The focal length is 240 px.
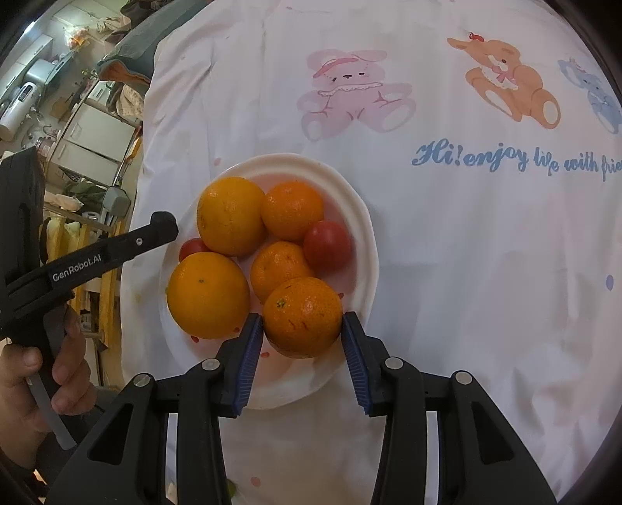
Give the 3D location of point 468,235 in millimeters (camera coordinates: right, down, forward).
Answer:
(101, -14, 119)

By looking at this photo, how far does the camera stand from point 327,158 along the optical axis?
17.5 centimetres

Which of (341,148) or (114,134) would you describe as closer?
(341,148)

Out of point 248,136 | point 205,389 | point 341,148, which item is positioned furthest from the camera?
point 248,136

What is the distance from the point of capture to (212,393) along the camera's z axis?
65 millimetres

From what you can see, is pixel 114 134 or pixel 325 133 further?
pixel 114 134

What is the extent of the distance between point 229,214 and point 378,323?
12.1 cm

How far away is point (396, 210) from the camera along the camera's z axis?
0.142m

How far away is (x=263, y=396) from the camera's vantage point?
13.9cm

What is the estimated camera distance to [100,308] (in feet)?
3.576

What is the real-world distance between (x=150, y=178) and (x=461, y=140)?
0.331 m

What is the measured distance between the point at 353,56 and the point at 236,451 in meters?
0.405

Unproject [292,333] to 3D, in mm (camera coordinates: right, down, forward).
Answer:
(-4, 35, 108)

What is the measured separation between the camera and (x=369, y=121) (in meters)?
0.164

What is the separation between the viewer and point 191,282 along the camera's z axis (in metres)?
0.150

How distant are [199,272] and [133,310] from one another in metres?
0.160

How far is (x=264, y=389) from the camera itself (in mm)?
145
